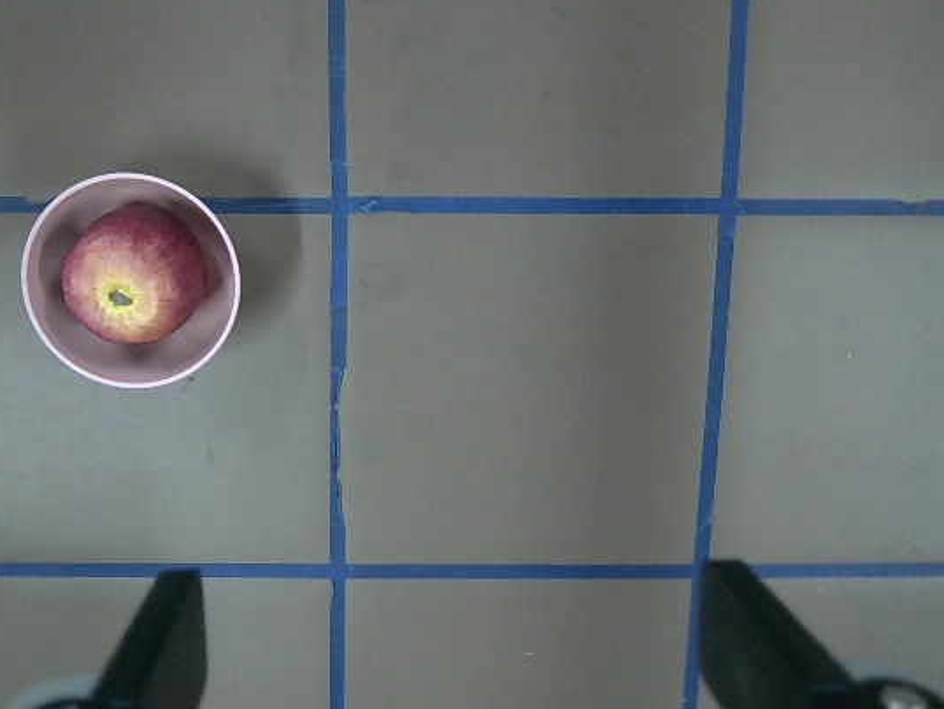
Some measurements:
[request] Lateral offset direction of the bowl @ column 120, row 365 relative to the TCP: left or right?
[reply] left
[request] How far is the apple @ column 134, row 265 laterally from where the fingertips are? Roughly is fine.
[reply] left: 15 centimeters
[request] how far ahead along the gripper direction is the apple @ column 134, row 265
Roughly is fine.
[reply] ~29 centimeters
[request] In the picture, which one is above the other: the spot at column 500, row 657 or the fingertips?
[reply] the fingertips
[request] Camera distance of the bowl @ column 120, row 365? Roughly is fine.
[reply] ~48 centimeters
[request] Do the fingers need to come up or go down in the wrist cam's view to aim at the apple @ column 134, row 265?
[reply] up
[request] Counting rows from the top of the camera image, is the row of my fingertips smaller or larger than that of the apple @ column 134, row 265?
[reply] larger
